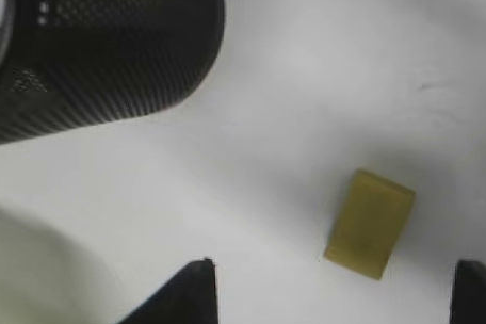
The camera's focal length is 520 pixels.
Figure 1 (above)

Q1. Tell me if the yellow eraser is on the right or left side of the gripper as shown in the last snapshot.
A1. Right.

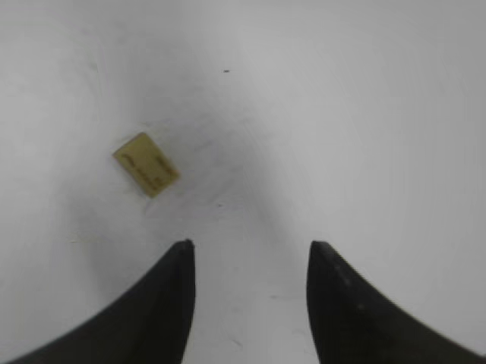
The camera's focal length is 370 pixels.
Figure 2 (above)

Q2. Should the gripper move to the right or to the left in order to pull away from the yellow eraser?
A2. Right.

